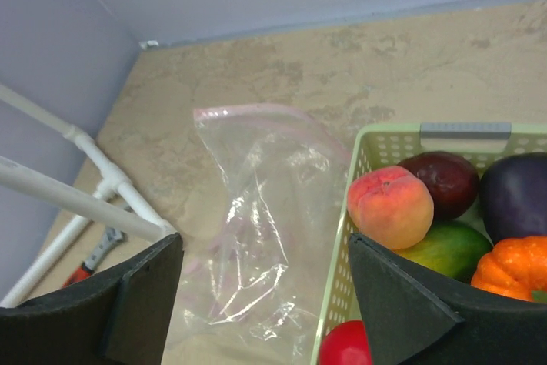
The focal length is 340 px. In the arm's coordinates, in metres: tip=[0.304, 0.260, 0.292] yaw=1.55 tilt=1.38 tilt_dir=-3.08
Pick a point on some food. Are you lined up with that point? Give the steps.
Food: pixel (388, 197)
Going straight down, the gripper lands at: (367, 327)
Offset right in the image ≈ 0.052 m
Offset up in the image ≈ 0.088 m
Image right, in the arm's axes = (cos(yaw), sin(yaw)) = (cos(1.55), sin(1.55)) = (0.021, 1.000)
Image up, in the arm's axes = (-sin(yaw), cos(yaw)) = (-1.000, 0.021)
Move = offset right × image right + offset up × image up = 0.052 × (0.021, 1.000) + 0.088 × (-1.000, 0.021) = (-0.087, 0.054) m
New position = tip + move = (0.304, 0.260) + (-0.087, 0.054) = (0.217, 0.314) m
Distance to move = √((-0.087)² + 0.054²) = 0.102 m
Lined up (within 0.02 m)? 0.102 ≥ 0.02, so no
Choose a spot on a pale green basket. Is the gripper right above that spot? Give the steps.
Pale green basket: pixel (388, 142)
Going straight down, the gripper lands at: (367, 327)
Offset right in the image ≈ 0.063 m
Offset up in the image ≈ 0.181 m
Image right, in the arm's axes = (cos(yaw), sin(yaw)) = (cos(1.55), sin(1.55)) = (0.021, 1.000)
Image up, in the arm's axes = (-sin(yaw), cos(yaw)) = (-1.000, 0.021)
Move = offset right × image right + offset up × image up = 0.063 × (0.021, 1.000) + 0.181 × (-1.000, 0.021) = (-0.180, 0.067) m
New position = tip + move = (0.304, 0.260) + (-0.180, 0.067) = (0.124, 0.327) m
Distance to move = √((-0.180)² + 0.067²) = 0.192 m
Lined up (within 0.02 m)? 0.192 ≥ 0.02, so no
